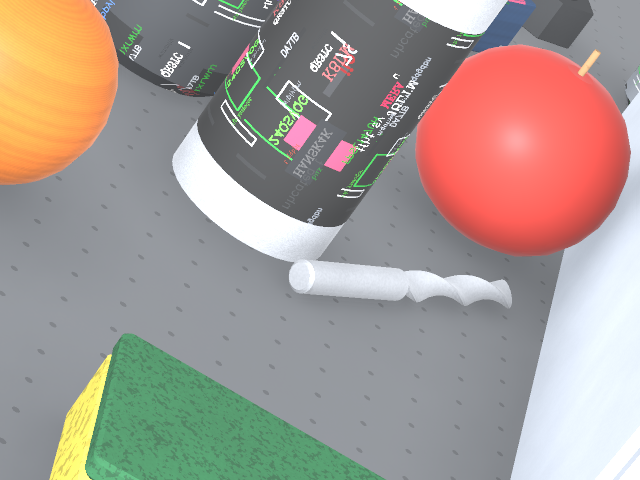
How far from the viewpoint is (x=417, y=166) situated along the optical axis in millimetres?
816

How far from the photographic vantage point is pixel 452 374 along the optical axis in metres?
0.725

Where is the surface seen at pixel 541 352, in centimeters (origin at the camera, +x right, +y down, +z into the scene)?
(7.4, 3.8, 77.6)

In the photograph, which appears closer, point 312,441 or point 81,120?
point 312,441

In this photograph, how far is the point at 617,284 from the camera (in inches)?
28.75

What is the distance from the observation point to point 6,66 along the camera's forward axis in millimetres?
606

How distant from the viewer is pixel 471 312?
0.771 metres

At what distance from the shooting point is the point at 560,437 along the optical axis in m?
0.663

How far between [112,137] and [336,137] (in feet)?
0.237

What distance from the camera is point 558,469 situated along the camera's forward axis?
0.639 meters

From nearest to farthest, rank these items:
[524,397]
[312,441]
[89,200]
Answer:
1. [312,441]
2. [89,200]
3. [524,397]

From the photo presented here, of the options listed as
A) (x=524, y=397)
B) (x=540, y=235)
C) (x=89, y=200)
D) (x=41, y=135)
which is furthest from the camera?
(x=540, y=235)

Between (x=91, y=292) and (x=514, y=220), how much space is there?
203mm

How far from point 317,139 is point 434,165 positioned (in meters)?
0.109

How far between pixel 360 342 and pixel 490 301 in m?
0.096

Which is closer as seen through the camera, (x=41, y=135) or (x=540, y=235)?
(x=41, y=135)

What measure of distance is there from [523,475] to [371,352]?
62 mm

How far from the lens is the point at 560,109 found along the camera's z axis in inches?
30.86

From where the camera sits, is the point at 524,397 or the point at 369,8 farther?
the point at 524,397

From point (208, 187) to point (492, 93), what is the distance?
124mm

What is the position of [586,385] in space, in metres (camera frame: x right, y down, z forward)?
(0.077, 0.042, 0.676)

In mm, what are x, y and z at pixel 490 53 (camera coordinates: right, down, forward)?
(59, -64, 805)

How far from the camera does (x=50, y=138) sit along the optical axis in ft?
2.028
